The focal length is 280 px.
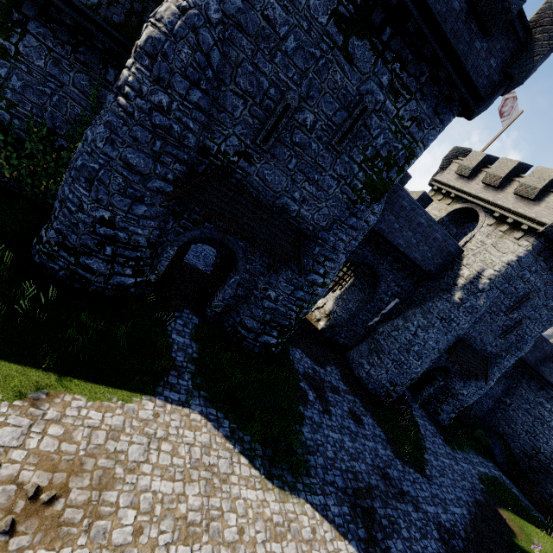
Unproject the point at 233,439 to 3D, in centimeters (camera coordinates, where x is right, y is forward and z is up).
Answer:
(-149, 961, -566)

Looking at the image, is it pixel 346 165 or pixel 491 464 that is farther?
pixel 491 464

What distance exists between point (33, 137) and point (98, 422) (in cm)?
1138

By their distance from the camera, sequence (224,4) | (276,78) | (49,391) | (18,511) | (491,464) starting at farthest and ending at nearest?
(491,464) > (276,78) > (224,4) > (49,391) > (18,511)

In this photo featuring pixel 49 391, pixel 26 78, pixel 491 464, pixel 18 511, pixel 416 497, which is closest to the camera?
pixel 18 511

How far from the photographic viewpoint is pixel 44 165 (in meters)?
11.8

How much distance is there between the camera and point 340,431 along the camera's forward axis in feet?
45.9

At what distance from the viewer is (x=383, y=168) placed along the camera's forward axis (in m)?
11.5

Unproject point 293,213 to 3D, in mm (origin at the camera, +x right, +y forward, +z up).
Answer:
(724, 11883, 2692)

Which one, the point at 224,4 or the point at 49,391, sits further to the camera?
the point at 224,4

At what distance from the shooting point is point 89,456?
6.66 meters

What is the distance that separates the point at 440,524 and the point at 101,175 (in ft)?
68.2

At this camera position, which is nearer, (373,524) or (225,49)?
(225,49)

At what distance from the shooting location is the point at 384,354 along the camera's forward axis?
19328 mm

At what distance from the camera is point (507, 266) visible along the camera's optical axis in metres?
16.5

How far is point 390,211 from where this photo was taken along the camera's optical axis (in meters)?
15.9

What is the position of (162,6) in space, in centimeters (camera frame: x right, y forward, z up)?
(-326, 788, 770)

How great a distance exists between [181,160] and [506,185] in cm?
2025

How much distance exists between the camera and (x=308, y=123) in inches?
396

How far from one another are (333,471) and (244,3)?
1677 cm

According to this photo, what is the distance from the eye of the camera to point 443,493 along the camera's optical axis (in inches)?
608

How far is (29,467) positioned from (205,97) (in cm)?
1069

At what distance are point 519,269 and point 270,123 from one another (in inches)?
673
